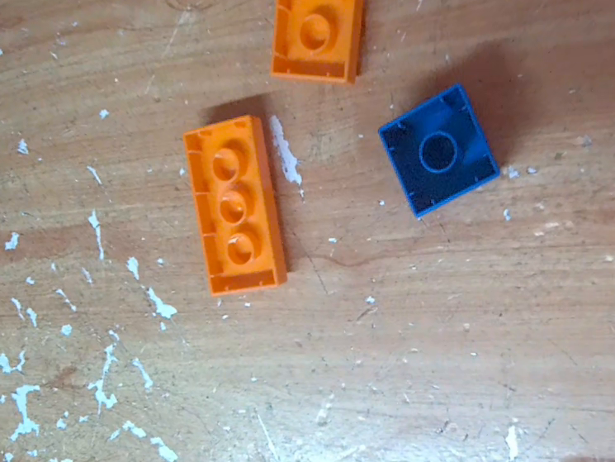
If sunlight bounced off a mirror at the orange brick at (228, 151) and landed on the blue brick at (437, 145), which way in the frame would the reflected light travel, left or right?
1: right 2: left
1

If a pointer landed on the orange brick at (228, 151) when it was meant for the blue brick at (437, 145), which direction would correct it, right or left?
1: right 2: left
1

